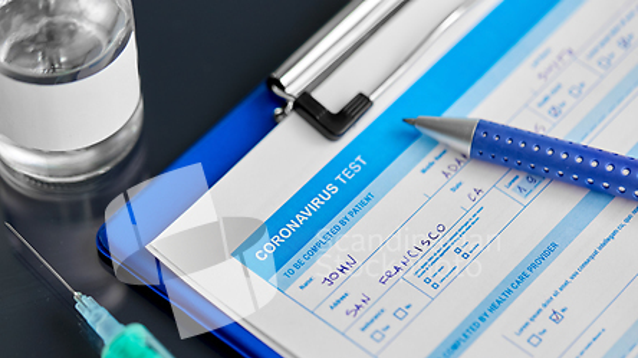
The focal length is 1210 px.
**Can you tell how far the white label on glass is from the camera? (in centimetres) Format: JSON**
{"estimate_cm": 32.0}

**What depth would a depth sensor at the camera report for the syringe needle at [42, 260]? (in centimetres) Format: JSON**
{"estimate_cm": 33.8}

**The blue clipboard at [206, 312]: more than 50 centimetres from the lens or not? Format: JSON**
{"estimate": false}

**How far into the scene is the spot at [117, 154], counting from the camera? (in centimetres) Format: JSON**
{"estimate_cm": 34.9}

